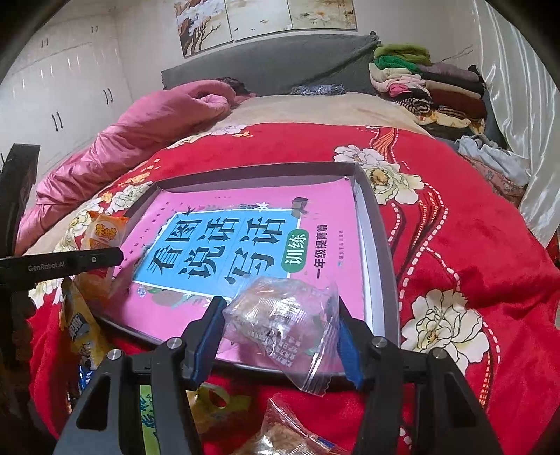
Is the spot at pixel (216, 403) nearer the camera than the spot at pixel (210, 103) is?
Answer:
yep
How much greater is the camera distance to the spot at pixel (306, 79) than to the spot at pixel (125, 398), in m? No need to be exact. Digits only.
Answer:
1.38
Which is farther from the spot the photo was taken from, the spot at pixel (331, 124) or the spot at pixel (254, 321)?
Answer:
spot at pixel (331, 124)
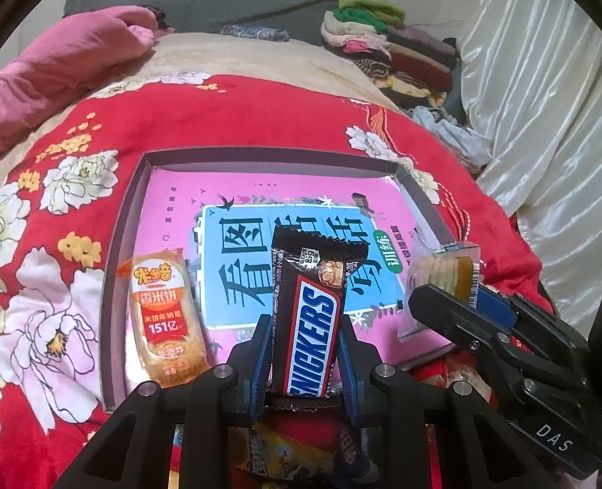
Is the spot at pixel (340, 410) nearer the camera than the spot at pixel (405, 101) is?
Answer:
yep
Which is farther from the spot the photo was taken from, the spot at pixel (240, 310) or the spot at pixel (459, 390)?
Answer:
spot at pixel (240, 310)
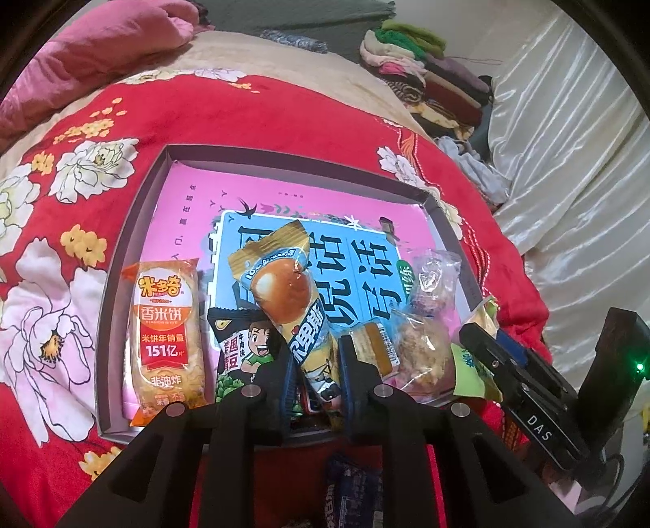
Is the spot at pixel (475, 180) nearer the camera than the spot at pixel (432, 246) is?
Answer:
nope
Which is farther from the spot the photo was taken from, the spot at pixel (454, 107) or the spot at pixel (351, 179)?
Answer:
spot at pixel (454, 107)
